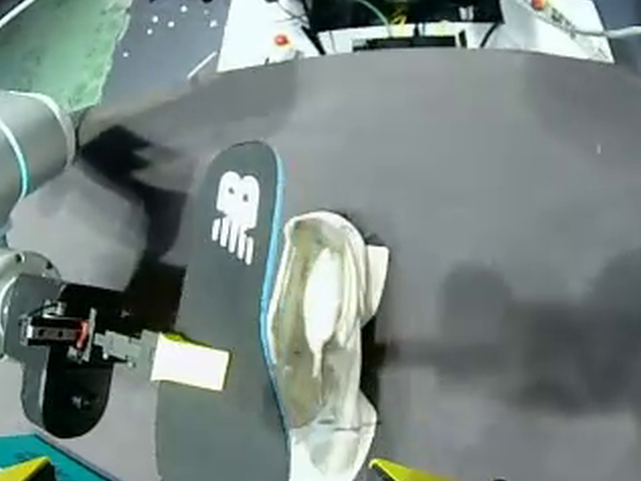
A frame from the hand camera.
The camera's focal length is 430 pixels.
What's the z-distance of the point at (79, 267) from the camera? 60.9cm
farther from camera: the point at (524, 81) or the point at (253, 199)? the point at (524, 81)
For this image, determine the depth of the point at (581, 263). 38.0cm
